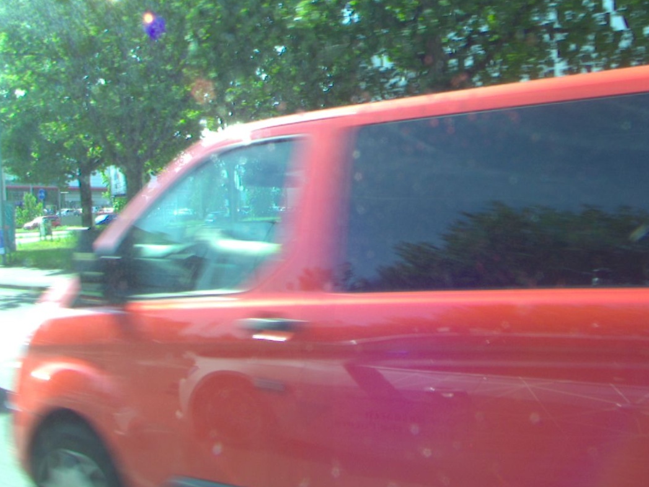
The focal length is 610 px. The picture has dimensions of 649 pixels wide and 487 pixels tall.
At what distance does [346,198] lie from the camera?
6.89 ft

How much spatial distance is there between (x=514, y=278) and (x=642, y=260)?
325mm

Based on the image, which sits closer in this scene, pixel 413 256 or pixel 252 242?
pixel 413 256

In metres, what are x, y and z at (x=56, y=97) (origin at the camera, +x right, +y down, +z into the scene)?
(-10.06, -5.24, 22.44)

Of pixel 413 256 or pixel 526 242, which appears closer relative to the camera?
pixel 526 242

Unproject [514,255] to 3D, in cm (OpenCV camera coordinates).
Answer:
(57, 3, 183)

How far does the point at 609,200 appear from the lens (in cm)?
206

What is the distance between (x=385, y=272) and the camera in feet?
6.47

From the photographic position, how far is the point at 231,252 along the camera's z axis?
2655 mm

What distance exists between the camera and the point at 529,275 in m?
1.76

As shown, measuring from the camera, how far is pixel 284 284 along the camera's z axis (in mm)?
2149

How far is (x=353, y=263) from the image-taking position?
81.4 inches

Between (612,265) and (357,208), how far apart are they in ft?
2.60

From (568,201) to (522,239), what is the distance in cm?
38

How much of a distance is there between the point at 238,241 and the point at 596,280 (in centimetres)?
144

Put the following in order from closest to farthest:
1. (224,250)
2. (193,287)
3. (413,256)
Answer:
(413,256) → (193,287) → (224,250)

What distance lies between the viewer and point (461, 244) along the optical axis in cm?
196

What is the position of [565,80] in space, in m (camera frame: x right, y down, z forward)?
(0.71, -0.46, 1.81)

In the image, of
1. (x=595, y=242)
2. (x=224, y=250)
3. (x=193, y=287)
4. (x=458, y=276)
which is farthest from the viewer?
(x=224, y=250)

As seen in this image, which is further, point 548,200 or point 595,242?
point 548,200

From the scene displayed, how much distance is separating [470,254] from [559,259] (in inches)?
12.4

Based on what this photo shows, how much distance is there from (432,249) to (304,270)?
441mm

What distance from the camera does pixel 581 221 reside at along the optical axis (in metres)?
1.73
